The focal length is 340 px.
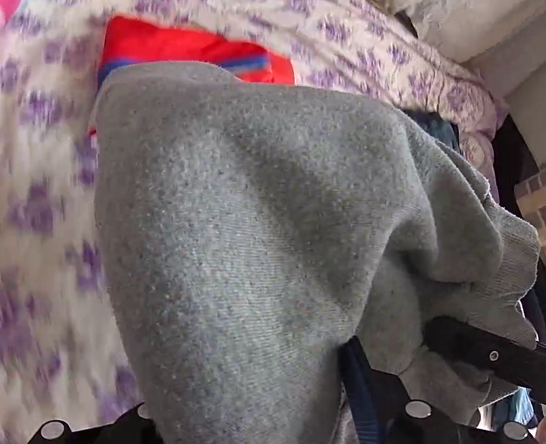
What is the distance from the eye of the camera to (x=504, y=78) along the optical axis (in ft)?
2.178

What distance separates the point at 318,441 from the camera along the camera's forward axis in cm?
8.4

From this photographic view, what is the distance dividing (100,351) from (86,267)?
0.061 metres

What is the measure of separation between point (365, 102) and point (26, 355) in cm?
24.0

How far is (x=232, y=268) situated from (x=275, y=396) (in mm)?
36

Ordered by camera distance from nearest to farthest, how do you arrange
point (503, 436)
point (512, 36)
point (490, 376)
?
point (503, 436)
point (490, 376)
point (512, 36)

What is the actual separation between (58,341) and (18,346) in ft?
0.102

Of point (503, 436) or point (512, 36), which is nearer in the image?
point (503, 436)

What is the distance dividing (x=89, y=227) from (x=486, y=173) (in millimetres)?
790

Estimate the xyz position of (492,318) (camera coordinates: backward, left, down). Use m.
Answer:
(-0.147, -0.119, 0.048)

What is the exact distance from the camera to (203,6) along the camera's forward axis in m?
0.388

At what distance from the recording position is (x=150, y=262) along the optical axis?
0.074 m

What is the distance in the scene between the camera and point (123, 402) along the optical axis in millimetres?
186

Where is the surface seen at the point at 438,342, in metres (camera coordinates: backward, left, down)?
(-0.154, -0.089, 0.062)

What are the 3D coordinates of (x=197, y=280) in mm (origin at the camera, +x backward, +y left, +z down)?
(-76, 18, 13)

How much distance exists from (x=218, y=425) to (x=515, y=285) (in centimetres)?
16.1

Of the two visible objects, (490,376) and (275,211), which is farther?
(490,376)

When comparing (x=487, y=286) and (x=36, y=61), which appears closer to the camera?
(x=487, y=286)

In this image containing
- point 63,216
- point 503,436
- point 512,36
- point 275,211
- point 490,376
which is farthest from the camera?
point 512,36

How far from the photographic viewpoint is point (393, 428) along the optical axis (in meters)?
0.067

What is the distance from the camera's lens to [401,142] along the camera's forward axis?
4.53 inches

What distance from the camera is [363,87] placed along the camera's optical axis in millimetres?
515

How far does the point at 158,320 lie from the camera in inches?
2.86
